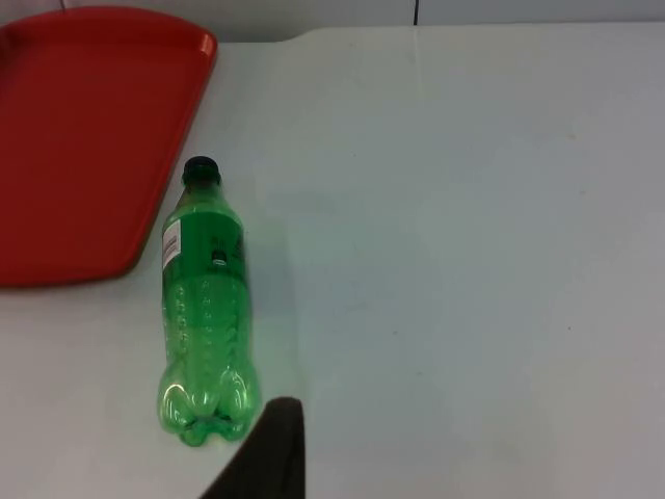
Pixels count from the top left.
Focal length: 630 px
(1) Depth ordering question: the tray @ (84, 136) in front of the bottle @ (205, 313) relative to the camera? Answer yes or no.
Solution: No
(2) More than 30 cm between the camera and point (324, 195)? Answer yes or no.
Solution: Yes
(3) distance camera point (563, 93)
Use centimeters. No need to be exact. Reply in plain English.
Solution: From the viewpoint of this photo, point (563, 93) is 63 cm away.
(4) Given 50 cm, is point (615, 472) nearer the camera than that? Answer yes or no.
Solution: Yes
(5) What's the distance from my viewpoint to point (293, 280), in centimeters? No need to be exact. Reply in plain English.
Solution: Measured from the camera, point (293, 280) is 49 cm away.
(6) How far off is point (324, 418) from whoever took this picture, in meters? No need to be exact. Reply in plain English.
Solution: In camera coordinates, point (324, 418) has a depth of 0.41 m.
